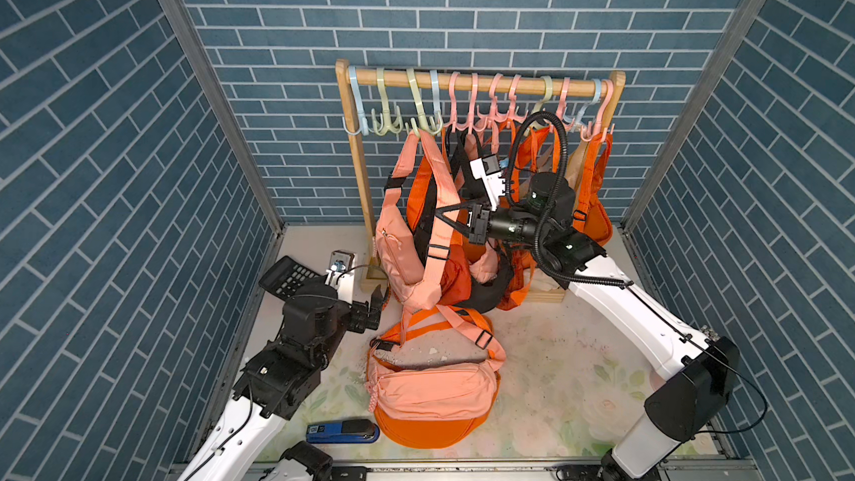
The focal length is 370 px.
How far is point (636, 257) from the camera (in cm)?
122.3
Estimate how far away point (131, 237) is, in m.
0.680
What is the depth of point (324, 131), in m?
1.000
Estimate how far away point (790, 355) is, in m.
0.697
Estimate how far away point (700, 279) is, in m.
0.942
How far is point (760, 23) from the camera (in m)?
0.770
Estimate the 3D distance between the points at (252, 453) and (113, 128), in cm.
60.0
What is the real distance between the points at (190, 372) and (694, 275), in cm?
125.3
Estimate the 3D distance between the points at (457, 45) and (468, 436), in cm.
88.0
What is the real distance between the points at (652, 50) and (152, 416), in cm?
132.3
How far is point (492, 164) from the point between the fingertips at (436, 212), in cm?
13.3
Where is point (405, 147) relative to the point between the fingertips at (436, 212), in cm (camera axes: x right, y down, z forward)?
-6.1, -13.7, 6.5
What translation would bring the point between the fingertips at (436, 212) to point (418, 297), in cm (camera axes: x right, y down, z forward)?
-3.7, 16.2, 8.3
